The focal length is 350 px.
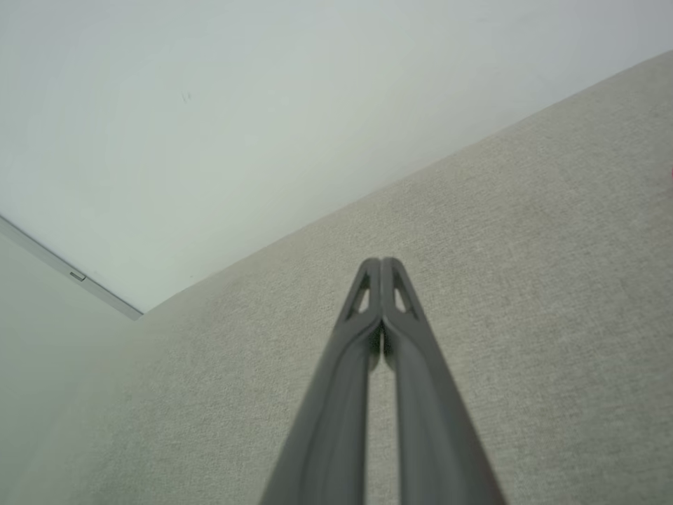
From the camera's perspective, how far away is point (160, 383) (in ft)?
1.436

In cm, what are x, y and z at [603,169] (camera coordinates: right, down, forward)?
(21.6, -6.8, 25.0)

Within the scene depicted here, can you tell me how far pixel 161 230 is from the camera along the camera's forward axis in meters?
0.885

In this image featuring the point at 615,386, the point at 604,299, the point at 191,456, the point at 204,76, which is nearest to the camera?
the point at 615,386

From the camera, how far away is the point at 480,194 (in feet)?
1.058

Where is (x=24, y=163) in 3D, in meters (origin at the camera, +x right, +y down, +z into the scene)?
(-0.702, -0.200, 0.824)

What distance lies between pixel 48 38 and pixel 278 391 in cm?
75.2

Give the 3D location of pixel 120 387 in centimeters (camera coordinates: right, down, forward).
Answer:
(-29.7, 18.7, 50.3)

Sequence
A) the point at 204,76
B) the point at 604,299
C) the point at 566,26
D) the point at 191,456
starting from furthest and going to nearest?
the point at 204,76 → the point at 566,26 → the point at 191,456 → the point at 604,299

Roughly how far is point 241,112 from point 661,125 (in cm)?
61.6

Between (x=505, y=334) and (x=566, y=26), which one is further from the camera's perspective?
(x=566, y=26)

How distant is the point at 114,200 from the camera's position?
0.848 m

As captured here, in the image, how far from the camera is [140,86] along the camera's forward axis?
2.143 ft

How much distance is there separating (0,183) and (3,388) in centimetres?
48.2

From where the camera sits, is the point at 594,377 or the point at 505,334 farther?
the point at 505,334

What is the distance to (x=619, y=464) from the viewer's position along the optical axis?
13.8 centimetres

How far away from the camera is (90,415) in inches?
19.74

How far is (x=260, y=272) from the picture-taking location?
50.1 cm

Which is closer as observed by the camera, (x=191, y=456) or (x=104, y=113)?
(x=191, y=456)

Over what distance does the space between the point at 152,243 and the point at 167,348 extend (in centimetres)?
49.9

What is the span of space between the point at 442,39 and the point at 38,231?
1093 mm

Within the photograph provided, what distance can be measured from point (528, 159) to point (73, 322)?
3.801 ft

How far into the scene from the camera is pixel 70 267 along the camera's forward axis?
1.037 metres
